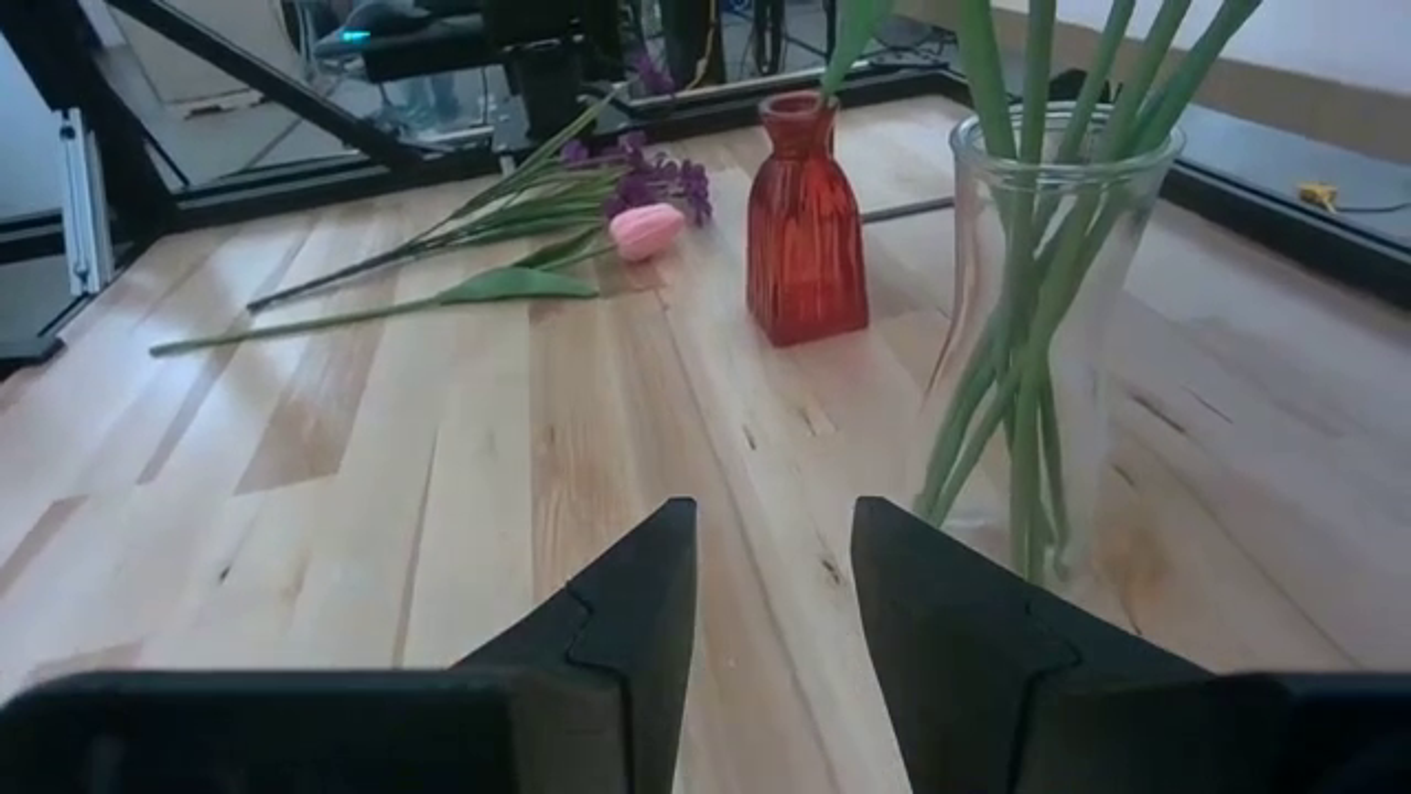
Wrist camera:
How long is the red vase at column 805, row 287 at its longest point? Answer: That's around 11.6 cm.
the depth at the red vase at column 805, row 287? Answer: I'd say 34.9 cm.
Planning a pinch grasp on the red vase at column 805, row 287: how wide is it? Answer: Looks like 5.4 cm.
